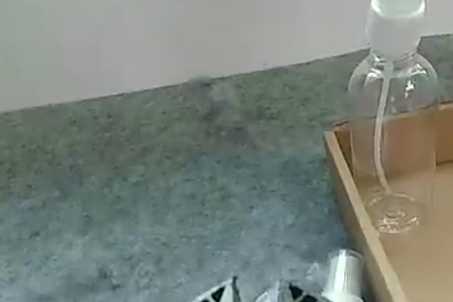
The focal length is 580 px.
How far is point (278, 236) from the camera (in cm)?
31.9
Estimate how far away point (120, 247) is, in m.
0.328
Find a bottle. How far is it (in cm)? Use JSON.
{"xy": [393, 83], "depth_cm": 25.1}
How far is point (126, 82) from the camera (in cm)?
45.4
